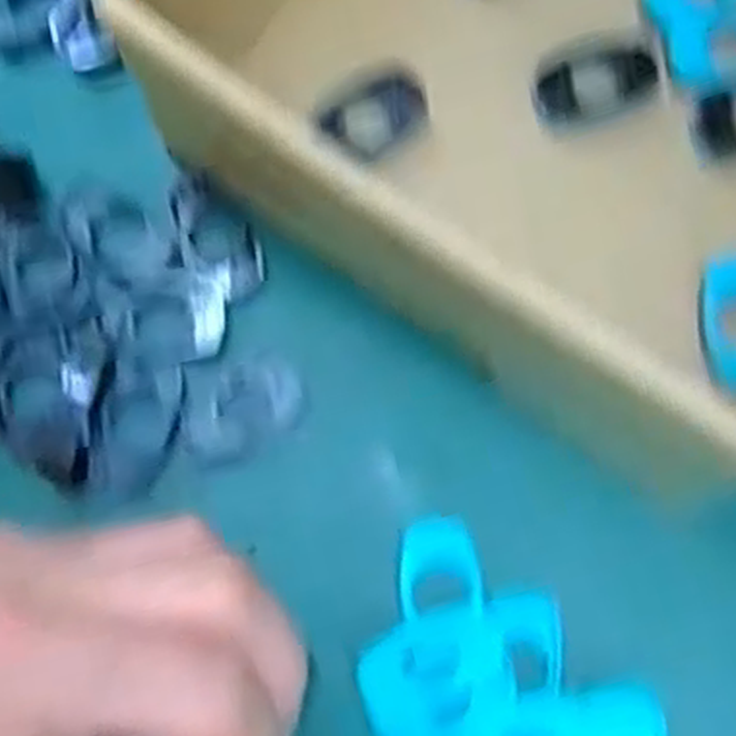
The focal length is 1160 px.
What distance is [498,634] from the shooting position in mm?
268

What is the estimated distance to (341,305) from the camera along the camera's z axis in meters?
0.288

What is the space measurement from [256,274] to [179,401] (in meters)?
0.037

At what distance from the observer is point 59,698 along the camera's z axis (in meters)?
0.220

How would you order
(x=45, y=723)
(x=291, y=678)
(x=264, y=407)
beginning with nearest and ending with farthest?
(x=45, y=723), (x=291, y=678), (x=264, y=407)

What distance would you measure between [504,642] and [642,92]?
5.65 inches

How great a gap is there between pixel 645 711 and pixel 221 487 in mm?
111

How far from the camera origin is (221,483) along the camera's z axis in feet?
0.923

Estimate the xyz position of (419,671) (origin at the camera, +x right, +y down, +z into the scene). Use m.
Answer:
(0.012, 0.068, 0.263)

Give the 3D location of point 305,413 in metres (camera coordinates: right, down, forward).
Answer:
(-0.015, 0.011, 0.285)

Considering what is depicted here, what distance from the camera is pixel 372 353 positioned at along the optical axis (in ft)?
0.940

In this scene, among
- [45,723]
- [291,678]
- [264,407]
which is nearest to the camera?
[45,723]

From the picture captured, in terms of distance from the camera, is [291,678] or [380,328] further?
[380,328]

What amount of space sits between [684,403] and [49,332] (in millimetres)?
158

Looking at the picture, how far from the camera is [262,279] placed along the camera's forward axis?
0.289 metres

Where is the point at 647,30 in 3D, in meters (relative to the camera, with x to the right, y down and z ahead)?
(0.072, -0.088, 0.296)

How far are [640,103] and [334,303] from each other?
0.095 m

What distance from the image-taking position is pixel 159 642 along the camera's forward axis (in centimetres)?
22.9

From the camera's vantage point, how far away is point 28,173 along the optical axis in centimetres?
30.2

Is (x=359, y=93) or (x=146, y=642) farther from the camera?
(x=359, y=93)

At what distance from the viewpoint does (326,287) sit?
0.290 meters

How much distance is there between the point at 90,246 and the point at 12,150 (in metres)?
0.034

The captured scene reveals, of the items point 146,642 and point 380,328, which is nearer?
point 146,642
